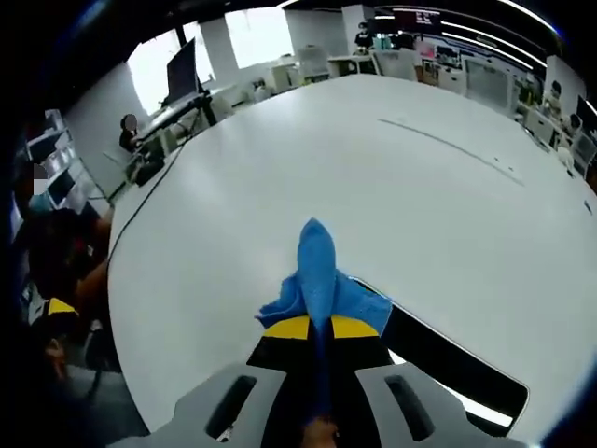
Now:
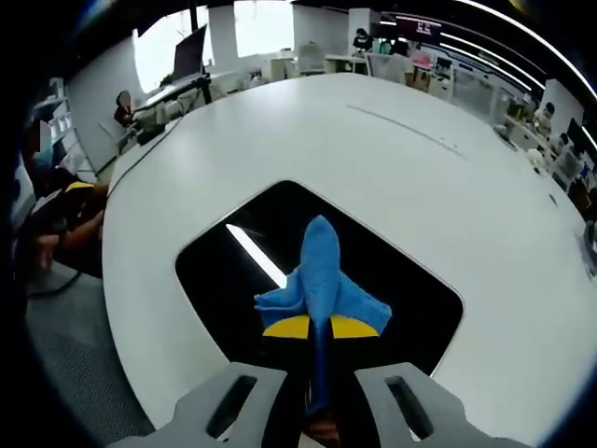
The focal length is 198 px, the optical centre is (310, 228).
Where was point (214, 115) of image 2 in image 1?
[219, 139]
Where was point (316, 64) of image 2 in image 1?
[319, 68]
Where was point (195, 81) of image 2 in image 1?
[192, 102]
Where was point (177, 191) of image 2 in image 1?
[185, 281]
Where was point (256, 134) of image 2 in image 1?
[278, 178]
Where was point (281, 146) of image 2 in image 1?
[319, 200]
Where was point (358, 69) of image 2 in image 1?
[363, 68]
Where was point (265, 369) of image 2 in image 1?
on the gripper
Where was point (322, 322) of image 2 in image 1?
on the gripper
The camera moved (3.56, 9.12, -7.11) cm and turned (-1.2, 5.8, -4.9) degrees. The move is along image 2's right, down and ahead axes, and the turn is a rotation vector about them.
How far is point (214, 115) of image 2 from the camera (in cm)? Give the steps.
In image 1: (219, 139)
Lens distortion: too large to triangulate
Depth by eye ~ 42.6 cm
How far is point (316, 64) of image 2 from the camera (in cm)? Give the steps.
In image 1: (319, 68)
Lens distortion: too large to triangulate
Depth by eye ~ 249.5 cm
